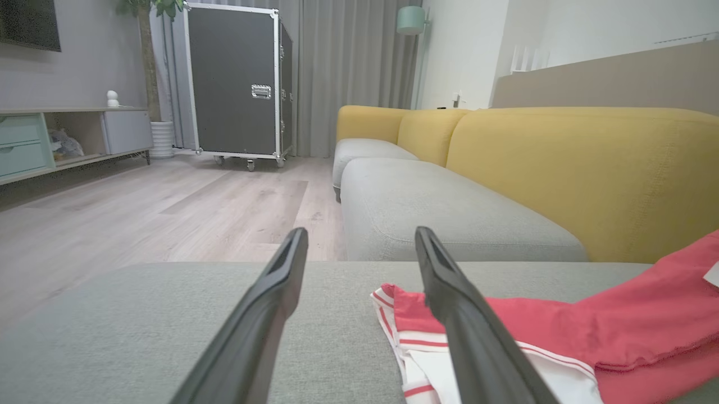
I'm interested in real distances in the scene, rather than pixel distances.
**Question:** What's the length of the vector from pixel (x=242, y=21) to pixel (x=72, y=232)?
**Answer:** My estimate is 186 centimeters.

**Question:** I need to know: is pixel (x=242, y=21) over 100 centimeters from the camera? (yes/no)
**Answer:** Yes

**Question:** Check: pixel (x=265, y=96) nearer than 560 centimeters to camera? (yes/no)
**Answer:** Yes

